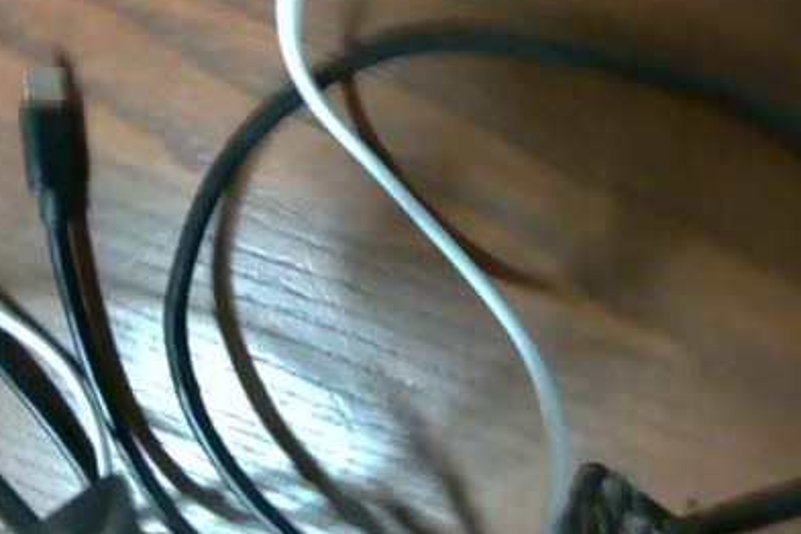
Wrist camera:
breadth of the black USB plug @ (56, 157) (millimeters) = 13
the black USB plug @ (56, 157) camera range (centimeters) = 14
